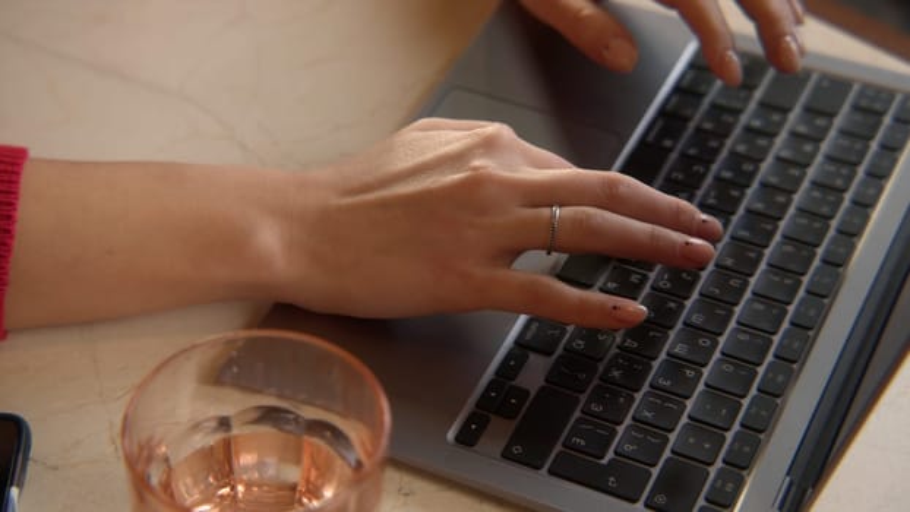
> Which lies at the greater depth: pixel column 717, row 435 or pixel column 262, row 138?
pixel column 262, row 138
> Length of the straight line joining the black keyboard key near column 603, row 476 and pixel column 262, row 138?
22.9 centimeters
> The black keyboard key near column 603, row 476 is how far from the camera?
65.8 centimeters
